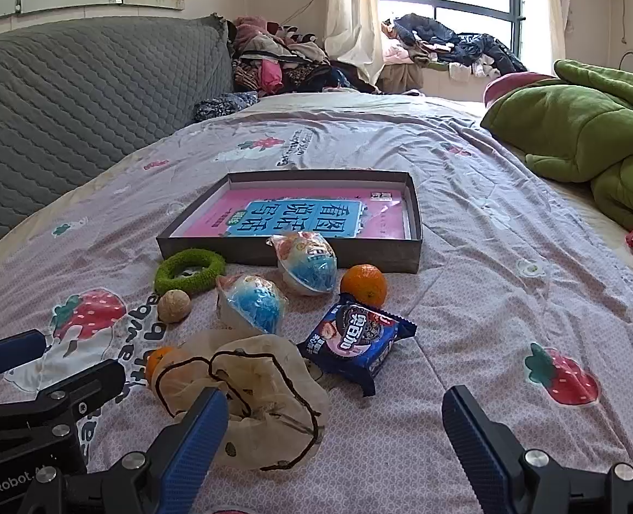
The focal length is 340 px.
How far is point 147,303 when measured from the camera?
0.31 metres

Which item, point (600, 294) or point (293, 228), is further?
point (293, 228)

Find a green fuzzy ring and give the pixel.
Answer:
(189, 270)

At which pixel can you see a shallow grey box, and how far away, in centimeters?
(359, 253), 33.3 centimeters

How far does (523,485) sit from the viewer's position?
5.4 cm

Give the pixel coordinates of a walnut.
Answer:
(175, 306)

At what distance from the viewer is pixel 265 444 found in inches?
6.28

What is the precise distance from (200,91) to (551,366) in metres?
1.69

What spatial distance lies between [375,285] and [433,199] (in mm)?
270

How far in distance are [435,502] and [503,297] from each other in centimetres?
20.5

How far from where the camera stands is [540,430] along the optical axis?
0.16 metres

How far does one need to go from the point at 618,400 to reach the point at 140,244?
1.869 feet

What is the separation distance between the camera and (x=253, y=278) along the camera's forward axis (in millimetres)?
247

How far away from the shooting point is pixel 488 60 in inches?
90.06

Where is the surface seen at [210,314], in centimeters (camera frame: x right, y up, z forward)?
(-9.6, -5.0, 28.8)

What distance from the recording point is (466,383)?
0.690ft

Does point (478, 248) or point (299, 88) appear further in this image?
point (299, 88)

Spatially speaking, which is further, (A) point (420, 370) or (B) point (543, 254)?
(B) point (543, 254)

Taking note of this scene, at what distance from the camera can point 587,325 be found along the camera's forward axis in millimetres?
235

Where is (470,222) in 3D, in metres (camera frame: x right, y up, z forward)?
(0.205, 0.051, 0.415)

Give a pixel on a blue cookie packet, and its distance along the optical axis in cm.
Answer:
(357, 346), 22.1 cm

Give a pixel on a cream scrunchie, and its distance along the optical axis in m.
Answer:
(253, 400), 0.185 m
